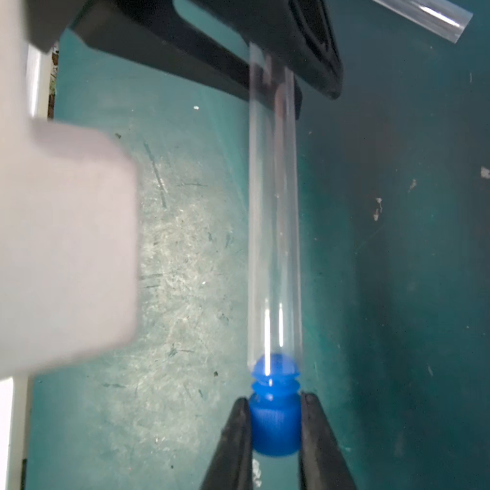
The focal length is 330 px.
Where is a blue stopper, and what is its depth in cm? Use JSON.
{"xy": [266, 444], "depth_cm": 8.8}
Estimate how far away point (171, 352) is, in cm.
18.1
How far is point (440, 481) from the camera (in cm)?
15.5
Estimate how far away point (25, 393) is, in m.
0.187
